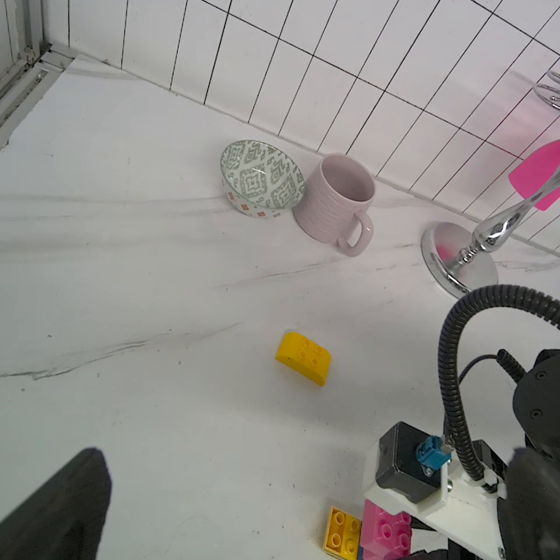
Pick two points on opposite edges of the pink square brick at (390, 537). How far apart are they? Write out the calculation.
Real size ≈ 3.8 cm
Edges: (360, 534), (411, 540)
Size in the image = √((411 − 360)² + (540 − 534)²) = 51 px
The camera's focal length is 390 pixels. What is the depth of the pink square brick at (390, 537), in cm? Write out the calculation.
Distance = focal length × real size / size in the image = 390 × 3.8 / 51 = 29.1 cm
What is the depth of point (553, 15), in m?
0.54
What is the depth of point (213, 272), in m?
0.47
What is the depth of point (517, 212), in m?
0.59
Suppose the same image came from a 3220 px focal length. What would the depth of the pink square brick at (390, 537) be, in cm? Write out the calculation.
Distance = focal length × real size / size in the image = 3220 × 3.8 / 51 = 239.9 cm
